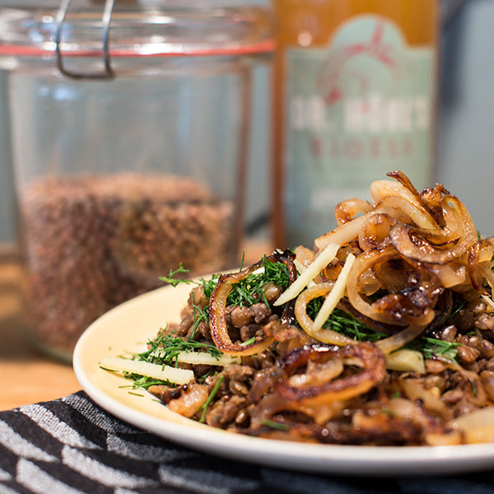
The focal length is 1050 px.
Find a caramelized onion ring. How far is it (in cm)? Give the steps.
Pixel: (336, 385)
Edge pixels: (275, 382), (385, 364)
Span in pixels = sqrt((385 - 275)**2 + (382 - 364)**2) = 111 px
Real span ~ 3.4 cm
Depth = focal length * real span / span in pixels = 1050 * 3.4 / 111 = 32.2 cm
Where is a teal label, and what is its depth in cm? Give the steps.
Pixel: (353, 120)
Edge pixels: (297, 244), (394, 25)
Span in pixels = sqrt((394 - 297)**2 + (244 - 25)**2) = 240 px
Real span ~ 12.5 cm
Depth = focal length * real span / span in pixels = 1050 * 12.5 / 240 = 54.7 cm
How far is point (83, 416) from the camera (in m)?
0.355
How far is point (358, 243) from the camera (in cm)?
36.2
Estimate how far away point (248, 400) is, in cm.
33.5
